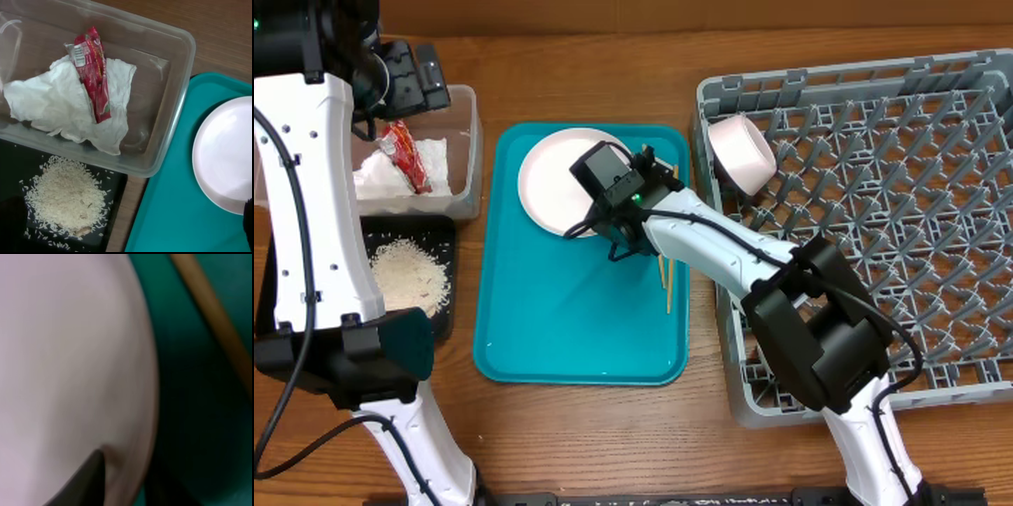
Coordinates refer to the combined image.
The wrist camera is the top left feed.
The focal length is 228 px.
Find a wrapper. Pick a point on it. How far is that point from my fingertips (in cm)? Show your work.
Where the fingertips would meet: at (134, 207), depth ≈ 9.5 cm
Wrapper: at (92, 70), depth ≈ 34.2 cm
Forward = object depth − fingertip depth = 34.2 − 9.5 = 24.7 cm
Right of the fingertips ≈ -6.6 cm
Down from the fingertips ≈ -11.9 cm
Straight-line distance = √(forward² + right² + down²) = √(24.7² + (-6.6)² + (-11.9)²) = 28.2 cm
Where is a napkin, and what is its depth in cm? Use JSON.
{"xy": [58, 105], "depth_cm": 34.8}
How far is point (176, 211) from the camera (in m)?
0.375
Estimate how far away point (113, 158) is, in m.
0.304
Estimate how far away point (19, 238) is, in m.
0.090
